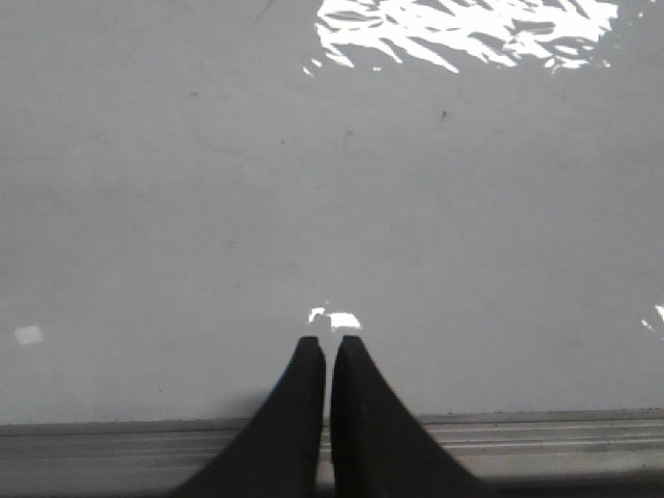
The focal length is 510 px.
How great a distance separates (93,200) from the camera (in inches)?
6.22

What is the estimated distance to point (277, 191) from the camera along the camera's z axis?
16.3cm

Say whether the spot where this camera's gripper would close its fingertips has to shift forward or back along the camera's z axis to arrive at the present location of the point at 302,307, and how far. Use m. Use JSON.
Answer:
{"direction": "forward", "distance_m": 0.044}

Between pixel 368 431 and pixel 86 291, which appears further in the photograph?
pixel 86 291

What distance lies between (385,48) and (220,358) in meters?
0.113

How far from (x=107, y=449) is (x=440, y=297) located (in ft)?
0.358

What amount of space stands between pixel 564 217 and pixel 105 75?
0.155 metres

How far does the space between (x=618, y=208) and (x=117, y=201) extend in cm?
16.2

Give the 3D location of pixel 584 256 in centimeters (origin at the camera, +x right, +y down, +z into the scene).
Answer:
(8.3, 0.9, 16.9)

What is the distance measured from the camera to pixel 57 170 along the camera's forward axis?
158 mm

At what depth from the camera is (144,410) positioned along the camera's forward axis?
0.501 ft

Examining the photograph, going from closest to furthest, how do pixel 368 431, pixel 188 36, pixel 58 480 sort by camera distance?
pixel 368 431, pixel 58 480, pixel 188 36

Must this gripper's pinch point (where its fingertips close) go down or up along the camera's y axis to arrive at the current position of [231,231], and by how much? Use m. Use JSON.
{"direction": "up", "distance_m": 0.032}

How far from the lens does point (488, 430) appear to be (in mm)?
162

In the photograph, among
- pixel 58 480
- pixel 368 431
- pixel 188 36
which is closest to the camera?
pixel 368 431

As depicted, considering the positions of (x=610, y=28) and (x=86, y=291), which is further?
(x=610, y=28)

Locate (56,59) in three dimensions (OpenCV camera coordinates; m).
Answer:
(-0.086, -0.053, 0.162)

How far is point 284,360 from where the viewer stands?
158mm

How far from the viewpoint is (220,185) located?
0.162 m

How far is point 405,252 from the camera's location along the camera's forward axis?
0.165 metres

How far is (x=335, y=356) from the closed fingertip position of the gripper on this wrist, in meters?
0.017

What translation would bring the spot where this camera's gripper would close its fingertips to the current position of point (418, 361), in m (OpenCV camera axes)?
(0.028, 0.009, 0.046)

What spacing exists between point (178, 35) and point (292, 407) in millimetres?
130

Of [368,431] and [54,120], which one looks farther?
[54,120]

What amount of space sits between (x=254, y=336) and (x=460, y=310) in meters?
0.066

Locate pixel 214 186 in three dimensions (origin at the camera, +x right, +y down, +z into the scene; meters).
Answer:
(-0.037, -0.013, 0.162)

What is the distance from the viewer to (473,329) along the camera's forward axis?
0.538ft
